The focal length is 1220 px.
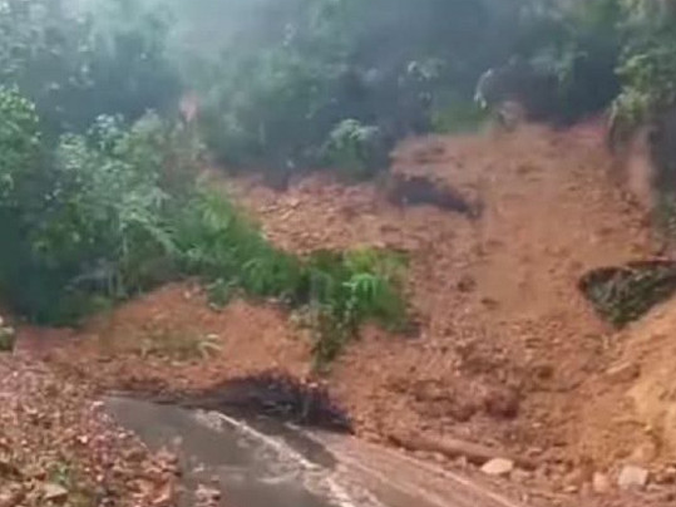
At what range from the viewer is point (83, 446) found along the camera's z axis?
876cm

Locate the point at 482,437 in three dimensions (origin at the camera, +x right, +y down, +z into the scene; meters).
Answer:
(1.34, 1.70, 11.34)

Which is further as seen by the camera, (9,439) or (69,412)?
(69,412)

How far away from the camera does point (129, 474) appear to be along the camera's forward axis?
868 centimetres

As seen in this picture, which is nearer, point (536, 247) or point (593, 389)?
point (593, 389)

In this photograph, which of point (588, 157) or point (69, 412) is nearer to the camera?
point (69, 412)

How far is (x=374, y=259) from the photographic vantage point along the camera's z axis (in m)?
14.0

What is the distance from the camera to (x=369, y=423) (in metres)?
11.8

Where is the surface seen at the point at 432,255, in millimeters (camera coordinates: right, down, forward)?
(1104, 22, 14334)

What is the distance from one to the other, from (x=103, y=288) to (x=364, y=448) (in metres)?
4.80

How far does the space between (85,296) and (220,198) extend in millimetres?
2291

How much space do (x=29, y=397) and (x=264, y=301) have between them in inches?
191

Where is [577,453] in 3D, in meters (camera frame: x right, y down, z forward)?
(2.10, 1.76, 10.76)

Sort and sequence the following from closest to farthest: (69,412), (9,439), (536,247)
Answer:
(9,439), (69,412), (536,247)

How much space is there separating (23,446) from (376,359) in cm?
524

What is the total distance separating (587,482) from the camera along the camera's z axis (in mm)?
10187

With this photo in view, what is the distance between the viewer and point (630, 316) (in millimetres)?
12430

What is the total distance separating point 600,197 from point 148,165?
5.77m

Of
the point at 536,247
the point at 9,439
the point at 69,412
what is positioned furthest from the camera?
the point at 536,247

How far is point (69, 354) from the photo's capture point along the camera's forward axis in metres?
13.9

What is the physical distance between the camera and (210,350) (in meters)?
13.5

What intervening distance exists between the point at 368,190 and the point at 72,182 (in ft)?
12.4

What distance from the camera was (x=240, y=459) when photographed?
1018 cm
